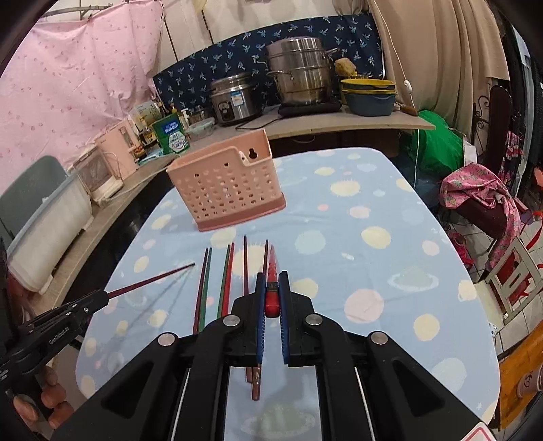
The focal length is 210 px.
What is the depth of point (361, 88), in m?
0.603
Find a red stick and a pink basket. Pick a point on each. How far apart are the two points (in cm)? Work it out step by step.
Red stick: pixel (229, 270), depth ≈ 32.0 cm
Pink basket: pixel (227, 183), depth ≈ 35.2 cm
Gap in the image plane ≈ 14.4 cm
Depth gap = 35.2 - 32.0 = 3.2 cm
Total distance = √(gap in the image plane² + depth gap²) = √(14.4² + 3.2²) = 14.8 cm
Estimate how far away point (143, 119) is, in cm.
90.8
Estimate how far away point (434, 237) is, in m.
0.258
